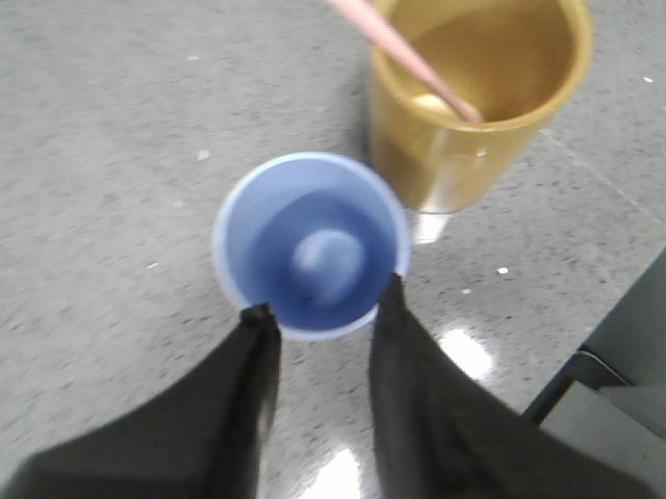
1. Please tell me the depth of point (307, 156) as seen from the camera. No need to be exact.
Estimated at 212 millimetres.
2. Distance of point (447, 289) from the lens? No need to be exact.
Its depth is about 305 millimetres.
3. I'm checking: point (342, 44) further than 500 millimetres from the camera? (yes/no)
No
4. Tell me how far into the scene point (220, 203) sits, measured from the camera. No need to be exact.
It's roughly 325 millimetres from the lens.
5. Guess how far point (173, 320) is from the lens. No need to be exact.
The camera is 312 millimetres from point (173, 320).
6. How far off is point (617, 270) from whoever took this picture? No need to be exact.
I'd estimate 300 millimetres.
